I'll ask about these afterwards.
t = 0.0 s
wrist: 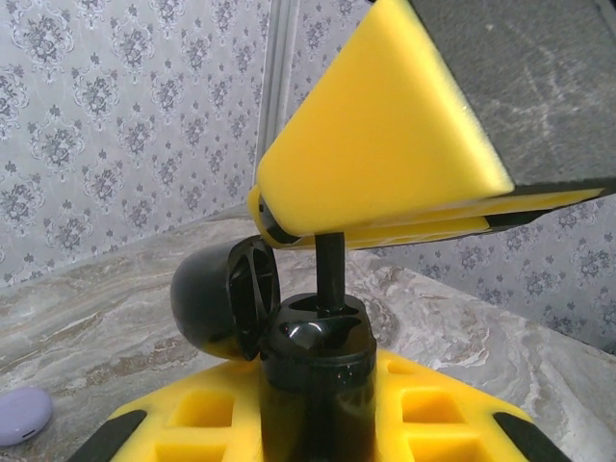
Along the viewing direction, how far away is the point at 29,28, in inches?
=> roughly 17.0 inches
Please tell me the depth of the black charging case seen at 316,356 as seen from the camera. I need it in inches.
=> roughly 2.5 inches
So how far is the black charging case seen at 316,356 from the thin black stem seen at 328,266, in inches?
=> roughly 0.8 inches
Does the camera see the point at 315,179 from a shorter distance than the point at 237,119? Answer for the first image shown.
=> yep
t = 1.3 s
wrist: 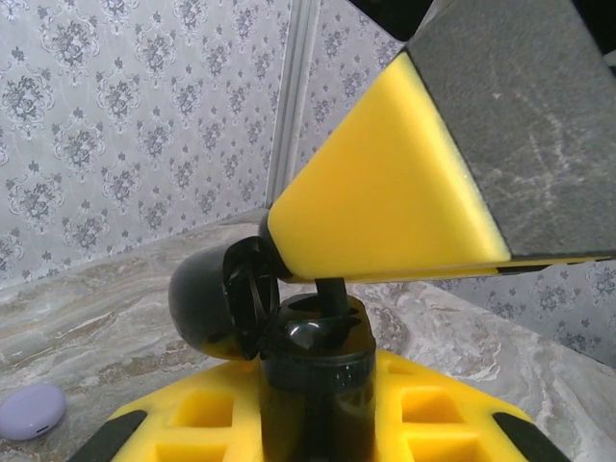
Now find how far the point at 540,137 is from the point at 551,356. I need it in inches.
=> roughly 24.1 inches
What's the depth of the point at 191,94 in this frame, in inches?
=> roughly 24.6 inches
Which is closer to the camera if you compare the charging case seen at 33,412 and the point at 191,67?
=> the charging case seen at 33,412
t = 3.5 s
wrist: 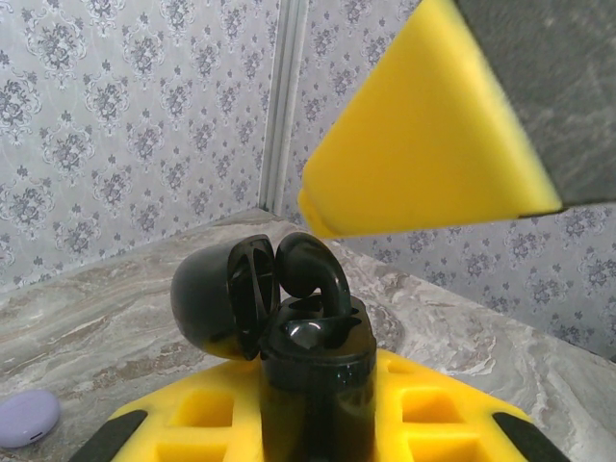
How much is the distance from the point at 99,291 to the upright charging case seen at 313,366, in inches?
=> roughly 21.1 inches
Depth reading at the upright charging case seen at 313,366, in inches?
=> roughly 2.3 inches
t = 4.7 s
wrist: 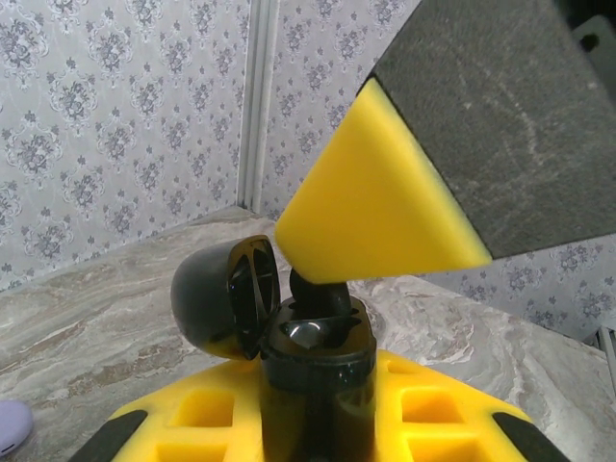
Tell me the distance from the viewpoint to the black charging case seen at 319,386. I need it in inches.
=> roughly 2.2 inches
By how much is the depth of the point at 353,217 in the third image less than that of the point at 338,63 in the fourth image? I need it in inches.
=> 25.3 inches
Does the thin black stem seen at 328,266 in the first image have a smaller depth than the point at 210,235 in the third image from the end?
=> yep
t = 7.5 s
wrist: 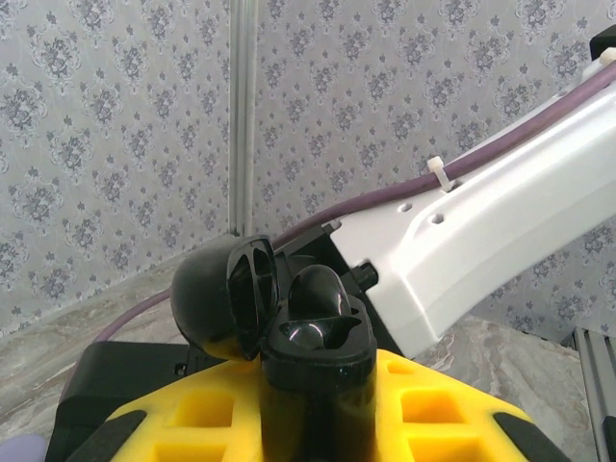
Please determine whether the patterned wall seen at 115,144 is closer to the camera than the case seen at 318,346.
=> nope
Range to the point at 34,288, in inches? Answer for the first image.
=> roughly 19.0 inches
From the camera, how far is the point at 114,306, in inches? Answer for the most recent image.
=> roughly 23.5 inches
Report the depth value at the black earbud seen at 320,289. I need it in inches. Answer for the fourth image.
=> roughly 3.1 inches
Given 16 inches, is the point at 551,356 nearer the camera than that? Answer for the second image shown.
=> nope
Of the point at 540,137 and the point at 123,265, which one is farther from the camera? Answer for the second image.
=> the point at 123,265
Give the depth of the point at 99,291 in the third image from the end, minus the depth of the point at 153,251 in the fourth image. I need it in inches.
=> -4.6 inches
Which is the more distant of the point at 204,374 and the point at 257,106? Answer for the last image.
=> the point at 257,106
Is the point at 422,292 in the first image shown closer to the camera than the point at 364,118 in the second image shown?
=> nope
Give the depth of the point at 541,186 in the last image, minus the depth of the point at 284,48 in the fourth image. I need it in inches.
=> -23.6 inches
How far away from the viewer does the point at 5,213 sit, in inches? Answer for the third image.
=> roughly 18.4 inches
